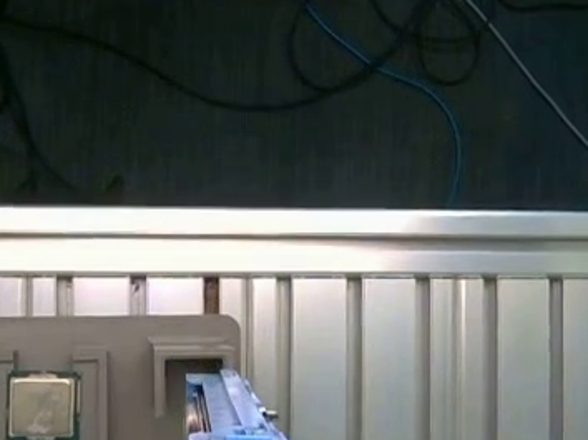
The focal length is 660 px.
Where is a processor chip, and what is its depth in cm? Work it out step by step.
Location: (42, 397)
Edge pixels: (9, 407), (77, 409)
Size in the image = sqrt((77 - 9)^2 + (409 - 407)^2) = 68 px
Actual size: about 3.4 cm
Depth = focal length * actual size / size in the image = 660 * 3.4 / 68 = 33.0 cm
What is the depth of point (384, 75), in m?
1.206
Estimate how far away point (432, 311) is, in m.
0.368
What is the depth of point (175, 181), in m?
1.171
